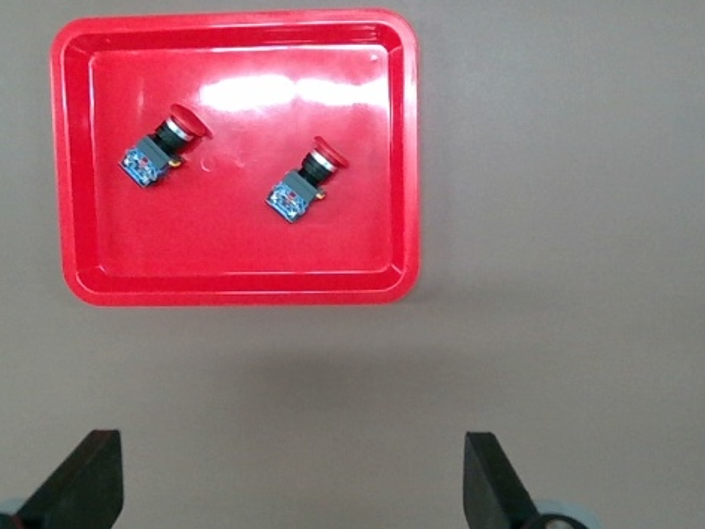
From where the picture was taken, the shallow red plastic tray is about 21.2 inches away.
For the shallow red plastic tray, the width is 12.9 inches.
